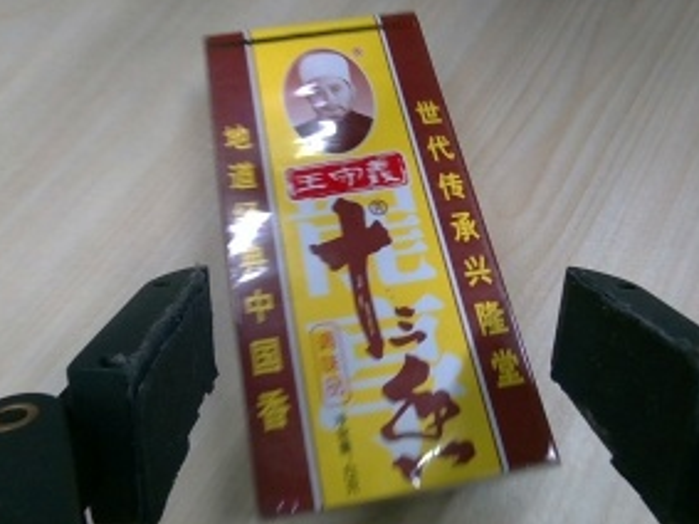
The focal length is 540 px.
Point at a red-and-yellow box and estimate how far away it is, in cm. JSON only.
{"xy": [393, 406], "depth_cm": 10.5}
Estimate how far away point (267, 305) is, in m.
0.11
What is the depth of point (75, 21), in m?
0.17
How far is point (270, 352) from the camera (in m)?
0.11
